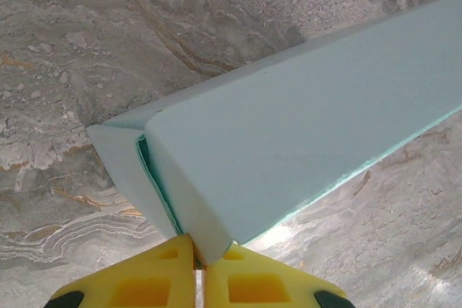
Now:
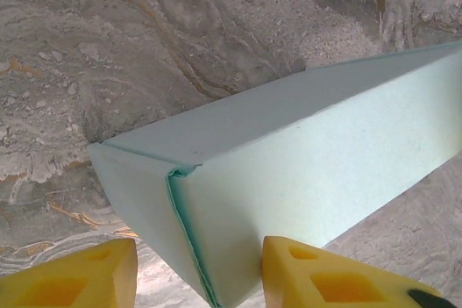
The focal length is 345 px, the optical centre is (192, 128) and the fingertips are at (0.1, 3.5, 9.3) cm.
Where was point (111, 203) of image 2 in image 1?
[115, 183]
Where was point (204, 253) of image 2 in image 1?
[177, 210]
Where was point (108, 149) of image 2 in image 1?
[99, 128]
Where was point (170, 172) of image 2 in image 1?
[140, 137]
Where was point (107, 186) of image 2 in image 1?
[107, 166]
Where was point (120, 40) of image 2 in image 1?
[106, 26]
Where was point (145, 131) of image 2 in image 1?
[135, 110]
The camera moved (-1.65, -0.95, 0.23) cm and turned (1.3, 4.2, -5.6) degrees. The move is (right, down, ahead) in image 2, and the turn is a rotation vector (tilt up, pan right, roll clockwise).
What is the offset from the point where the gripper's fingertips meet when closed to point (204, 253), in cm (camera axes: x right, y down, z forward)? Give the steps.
Match in image 1: (177, 210)
Lens distortion: small
Without the rotation = (177, 210) rotated by (-1.3, -4.2, 5.6) degrees = (143, 216)
Disparity in x = 143 - 204 = -61 px
Pixels from centre = 143 - 192 = -49 px
Depth = (focal length × move right - pixels from centre × move ahead) / disparity = (345 × (-1.65) - (-49) × 0.23) / (-61) = (-569.25 - (-11.27)) / (-61) = -557.98 / (-61) = 9.1 cm
Right of the camera = (x - centre x) × depth / focal length = (204 - 192) × 9.1 / 345 = 0.3 cm
Down from the camera = (y - centre y) × depth / focal length = (253 - 128) × 9.1 / 345 = 3.3 cm
Offset = (right, down, depth) - fingertips = (0.3, 3.3, 9.1) - (0.1, 3.5, 9.3) = (0.2, -0.2, -0.2) cm
Is that point where the fingertips would close? yes
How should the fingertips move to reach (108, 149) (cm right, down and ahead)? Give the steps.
Match in image 1: (99, 128)
Lens distortion: small
Without the rotation = (99, 128) rotated by (-1.3, -4.2, 5.6) degrees = (71, 125)
Disparity in x = 71 - 108 = -37 px
Pixels from centre = 71 - 192 = -121 px
Depth = (focal length × move right - pixels from centre × move ahead) / disparity = (345 × (-1.65) - (-121) × 0.23) / (-37) = (-569.25 - (-27.83)) / (-37) = -541.42 / (-37) = 14.6 cm
Right of the camera = (x - centre x) × depth / focal length = (108 - 192) × 14.6 / 345 = -3.6 cm
Down from the camera = (y - centre y) × depth / focal length = (149 - 128) × 14.6 / 345 = 0.9 cm
Offset = (right, down, depth) - fingertips = (-3.6, 0.9, 14.6) - (0.1, 3.5, 9.3) = (-3.7, -2.6, 5.3) cm
Is that point where the fingertips would close? no
